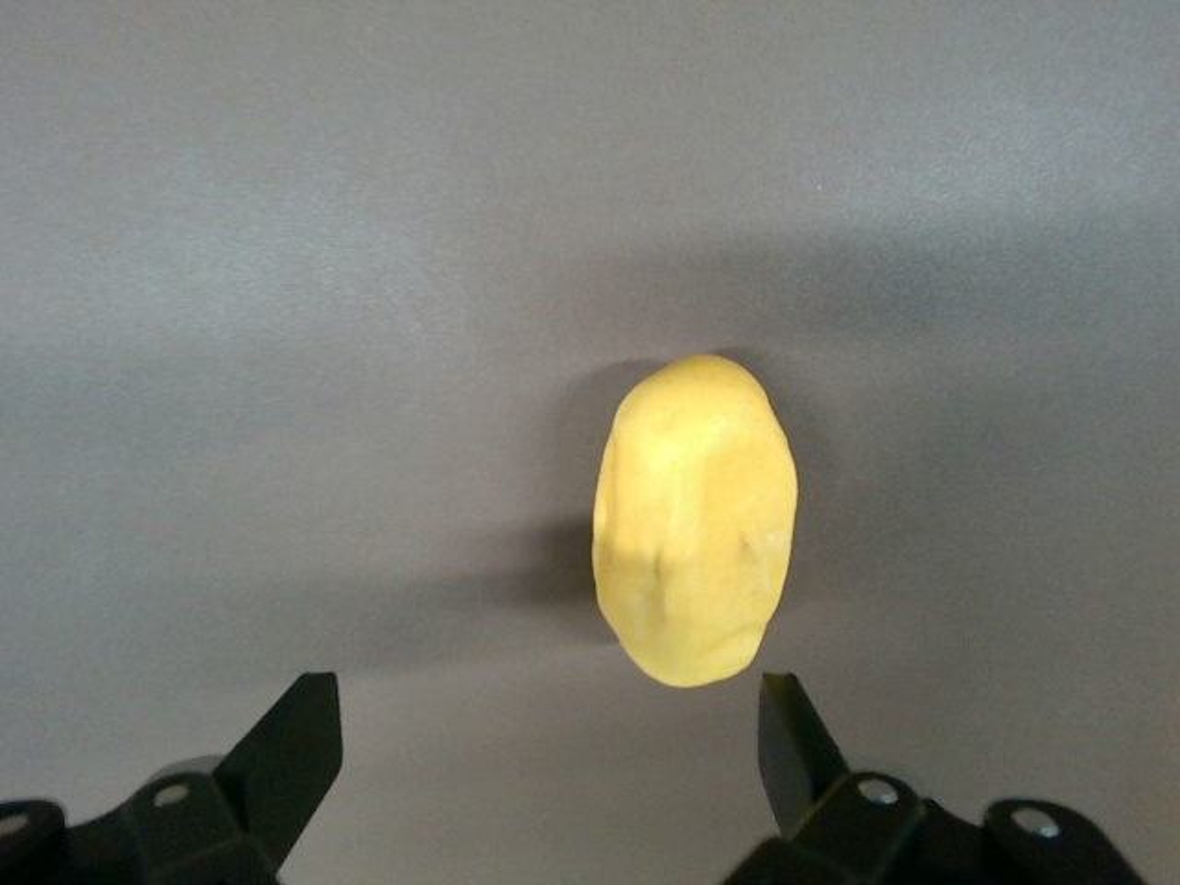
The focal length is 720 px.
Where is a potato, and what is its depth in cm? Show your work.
Position in the image: (697, 489)
Opposite edges: (671, 685), (715, 356)
Size in pixels = √((715 - 671)² + (685 - 356)²) = 332 px
Actual size ≈ 8.7 cm
Distance = focal length · actual size / size in pixels = 720 · 8.7 / 332 = 18.9 cm
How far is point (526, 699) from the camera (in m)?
0.23
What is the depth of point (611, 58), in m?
0.19
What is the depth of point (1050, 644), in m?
0.23
